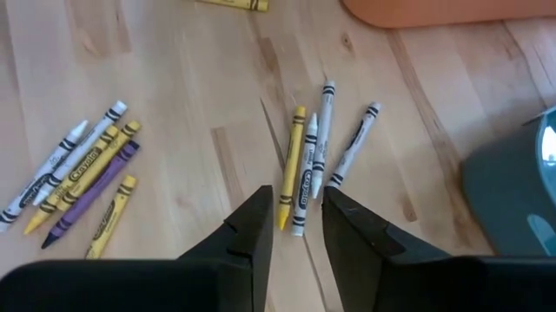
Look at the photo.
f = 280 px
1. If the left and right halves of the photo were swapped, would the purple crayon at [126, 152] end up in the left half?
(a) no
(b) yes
a
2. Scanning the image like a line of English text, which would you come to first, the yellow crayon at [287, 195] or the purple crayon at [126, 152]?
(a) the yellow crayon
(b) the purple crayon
b
